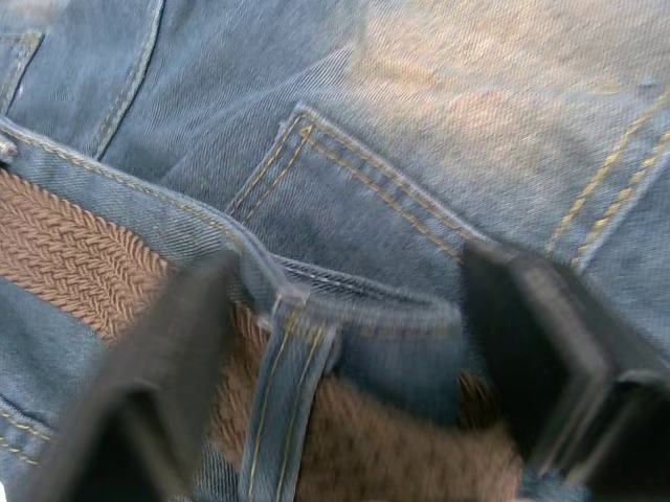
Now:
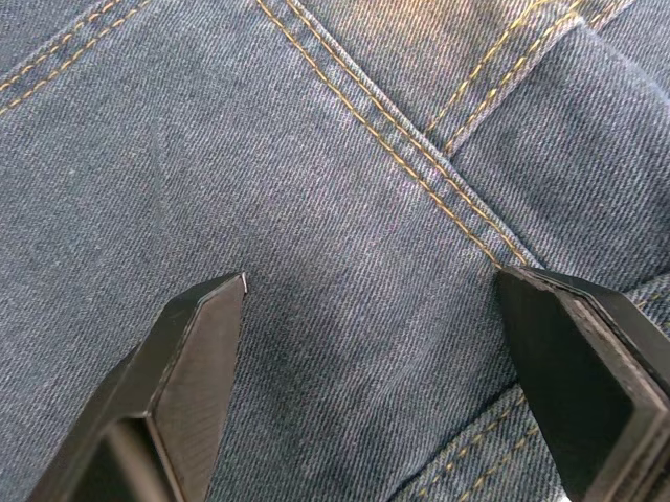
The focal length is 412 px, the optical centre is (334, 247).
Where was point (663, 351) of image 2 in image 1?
on the gripper
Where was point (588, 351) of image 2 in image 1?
on the gripper
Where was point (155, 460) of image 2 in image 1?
on the gripper
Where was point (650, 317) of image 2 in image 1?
out of view
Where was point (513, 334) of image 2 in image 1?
on the gripper
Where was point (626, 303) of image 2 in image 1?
on the gripper
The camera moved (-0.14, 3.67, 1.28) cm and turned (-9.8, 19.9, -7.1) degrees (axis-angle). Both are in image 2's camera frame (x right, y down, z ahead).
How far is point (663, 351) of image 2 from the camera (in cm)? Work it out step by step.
Same point in image 1: it moves with the camera, so can't triangulate
Estimated depth ~ 6.0 cm
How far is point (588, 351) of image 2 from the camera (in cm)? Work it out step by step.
Same point in image 1: it moves with the camera, so can't triangulate
Estimated depth ~ 6.4 cm
